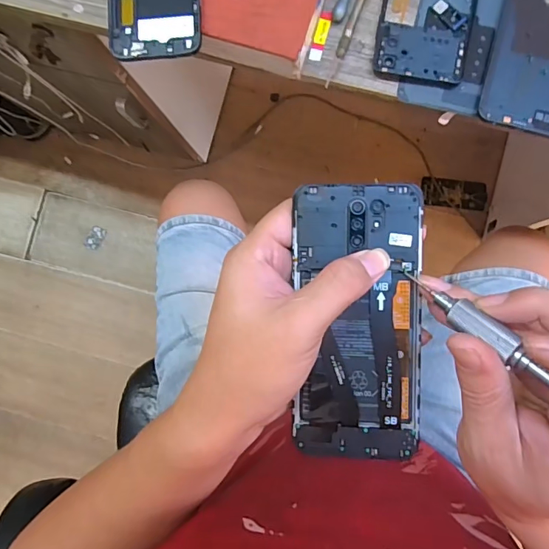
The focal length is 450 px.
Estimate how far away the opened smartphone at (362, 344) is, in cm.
25.9
